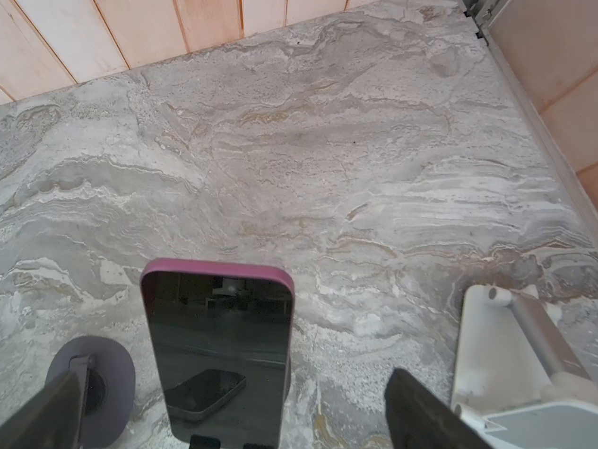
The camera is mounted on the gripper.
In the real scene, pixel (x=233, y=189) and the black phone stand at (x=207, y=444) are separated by 0.195 metres, point to point.
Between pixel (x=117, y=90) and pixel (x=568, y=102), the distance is 0.481 metres.
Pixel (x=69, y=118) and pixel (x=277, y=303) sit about 0.328 metres from each other.
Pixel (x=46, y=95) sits 0.309 metres from the camera.
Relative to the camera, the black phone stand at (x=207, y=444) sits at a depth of 0.209 metres.
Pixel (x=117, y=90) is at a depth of 0.319 metres.
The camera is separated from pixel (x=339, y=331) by 0.287 metres.
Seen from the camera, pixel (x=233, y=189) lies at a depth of 0.306 metres.
